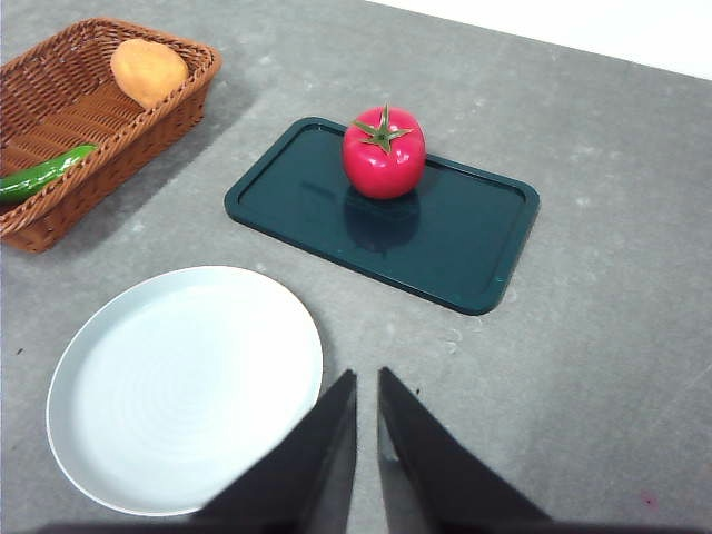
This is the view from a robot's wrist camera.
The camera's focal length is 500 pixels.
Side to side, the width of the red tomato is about 0.07 meters.
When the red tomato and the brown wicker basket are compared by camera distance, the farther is the brown wicker basket.
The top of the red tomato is 0.07 meters above the work surface.
